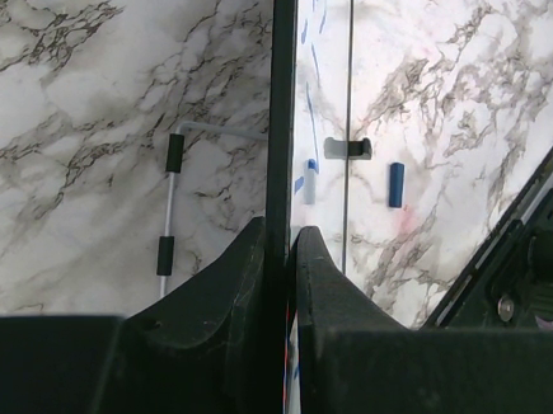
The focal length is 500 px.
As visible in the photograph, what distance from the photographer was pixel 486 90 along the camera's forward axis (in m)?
0.550

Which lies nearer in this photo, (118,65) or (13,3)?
(13,3)

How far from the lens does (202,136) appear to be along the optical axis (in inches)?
14.10

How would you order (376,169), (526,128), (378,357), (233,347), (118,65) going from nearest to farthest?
(378,357), (233,347), (118,65), (376,169), (526,128)

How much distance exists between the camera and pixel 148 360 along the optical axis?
44 mm

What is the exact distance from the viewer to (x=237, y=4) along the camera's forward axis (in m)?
0.372

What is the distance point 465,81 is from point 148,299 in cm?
40.2

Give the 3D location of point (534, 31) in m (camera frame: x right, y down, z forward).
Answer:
(0.333, -0.227, 0.610)

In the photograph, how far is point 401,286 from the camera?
473 mm

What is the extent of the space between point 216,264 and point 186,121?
25.7cm

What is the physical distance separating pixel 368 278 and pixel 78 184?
259 mm

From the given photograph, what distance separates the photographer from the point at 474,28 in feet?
1.771

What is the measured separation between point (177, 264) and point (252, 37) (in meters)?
0.181

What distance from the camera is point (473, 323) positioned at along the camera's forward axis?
529 mm

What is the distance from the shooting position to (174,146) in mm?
343

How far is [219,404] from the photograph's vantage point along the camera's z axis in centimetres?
7.0

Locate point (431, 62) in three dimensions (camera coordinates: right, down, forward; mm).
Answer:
(160, -149, 498)

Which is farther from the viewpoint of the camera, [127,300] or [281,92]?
[127,300]

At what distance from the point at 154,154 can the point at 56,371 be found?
31.7 centimetres

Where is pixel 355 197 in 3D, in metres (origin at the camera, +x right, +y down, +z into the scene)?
(0.070, -0.009, 0.440)

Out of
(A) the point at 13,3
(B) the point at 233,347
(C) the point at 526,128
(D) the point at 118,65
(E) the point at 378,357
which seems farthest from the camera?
(C) the point at 526,128

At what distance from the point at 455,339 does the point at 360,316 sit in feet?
0.158

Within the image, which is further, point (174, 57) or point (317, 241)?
point (174, 57)
